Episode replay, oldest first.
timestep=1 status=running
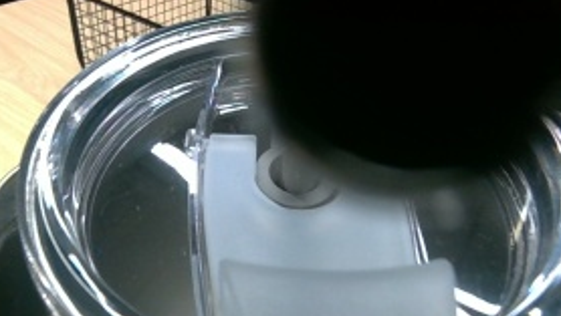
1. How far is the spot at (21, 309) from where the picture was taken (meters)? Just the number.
0.064
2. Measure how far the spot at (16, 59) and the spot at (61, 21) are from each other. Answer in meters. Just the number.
0.111
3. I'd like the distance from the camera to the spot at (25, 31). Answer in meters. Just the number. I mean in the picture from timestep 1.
0.526
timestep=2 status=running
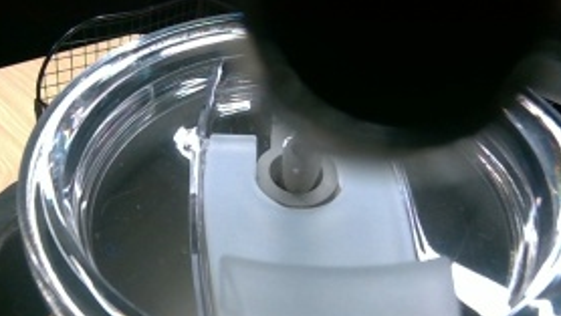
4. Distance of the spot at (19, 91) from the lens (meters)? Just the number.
0.543
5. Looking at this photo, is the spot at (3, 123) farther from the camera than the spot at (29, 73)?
No
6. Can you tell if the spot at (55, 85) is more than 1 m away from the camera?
No
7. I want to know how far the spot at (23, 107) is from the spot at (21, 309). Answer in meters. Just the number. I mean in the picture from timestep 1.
0.408
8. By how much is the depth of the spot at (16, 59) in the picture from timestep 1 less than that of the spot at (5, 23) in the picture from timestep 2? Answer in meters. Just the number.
0.810
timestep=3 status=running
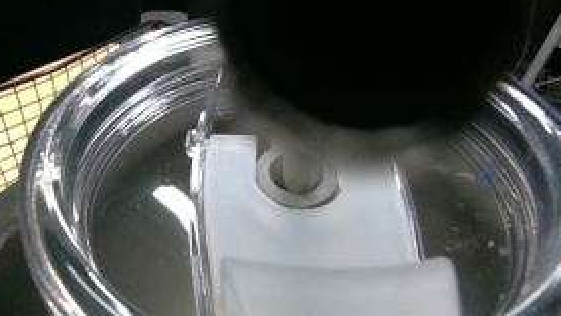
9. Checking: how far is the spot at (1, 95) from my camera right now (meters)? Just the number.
0.497
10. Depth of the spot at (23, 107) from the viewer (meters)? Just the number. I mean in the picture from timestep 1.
0.405
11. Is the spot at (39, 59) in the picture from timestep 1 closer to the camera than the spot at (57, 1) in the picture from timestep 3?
Yes
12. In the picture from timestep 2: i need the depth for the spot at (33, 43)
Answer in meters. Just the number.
1.400
